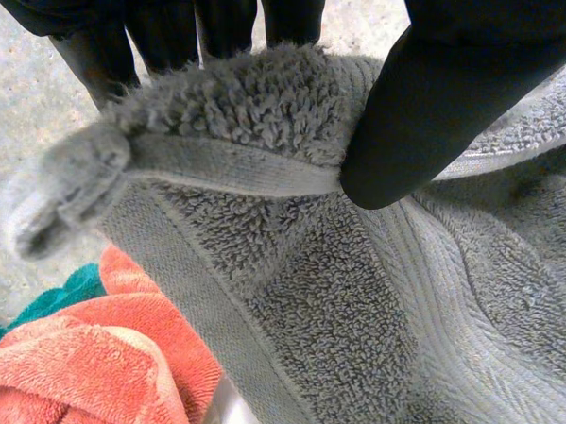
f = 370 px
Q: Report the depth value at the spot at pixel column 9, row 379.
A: 17.8 centimeters.
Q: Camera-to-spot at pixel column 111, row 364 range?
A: 18.7 centimeters.
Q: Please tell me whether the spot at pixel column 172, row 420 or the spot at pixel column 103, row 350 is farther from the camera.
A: The spot at pixel column 103, row 350.
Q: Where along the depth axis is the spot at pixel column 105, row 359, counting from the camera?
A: 18.8 centimeters.
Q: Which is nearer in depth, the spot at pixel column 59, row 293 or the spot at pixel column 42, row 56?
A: The spot at pixel column 59, row 293.
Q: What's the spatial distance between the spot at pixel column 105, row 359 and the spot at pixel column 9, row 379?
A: 4.4 centimeters.
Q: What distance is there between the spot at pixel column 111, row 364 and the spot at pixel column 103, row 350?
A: 0.9 centimeters.
